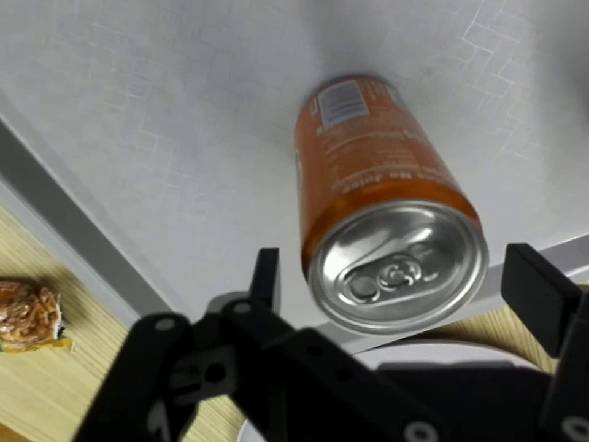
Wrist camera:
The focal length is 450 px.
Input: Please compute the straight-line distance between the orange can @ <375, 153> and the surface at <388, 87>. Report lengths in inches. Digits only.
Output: 2.6
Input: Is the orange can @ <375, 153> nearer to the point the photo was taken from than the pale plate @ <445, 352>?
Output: Yes.
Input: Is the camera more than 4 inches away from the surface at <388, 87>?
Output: Yes.
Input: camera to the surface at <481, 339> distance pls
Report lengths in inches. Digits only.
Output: 12.5
